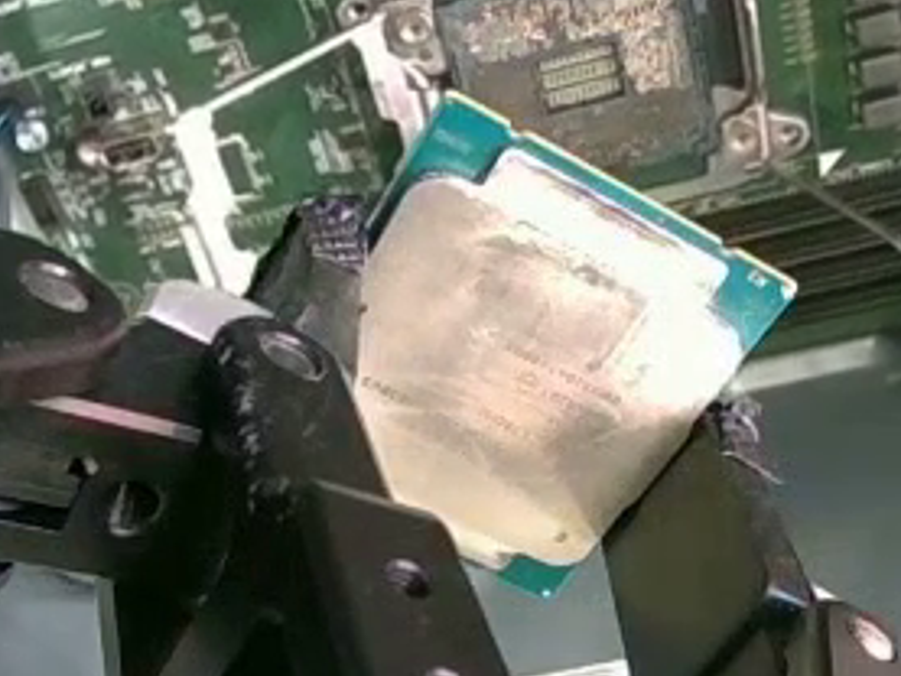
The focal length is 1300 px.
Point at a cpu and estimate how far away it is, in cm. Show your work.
Location: (538, 365)
Edge pixels: (364, 268), (679, 445)
Size in the image = sqrt((679 - 364)^2 + (445 - 268)^2) = 361 px
Physical size ≈ 4.0 cm
Depth = focal length * physical size / size in the image = 1300 * 4.0 / 361 = 14.4 cm
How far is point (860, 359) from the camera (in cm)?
35.0
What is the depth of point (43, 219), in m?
0.331
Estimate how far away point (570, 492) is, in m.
0.153
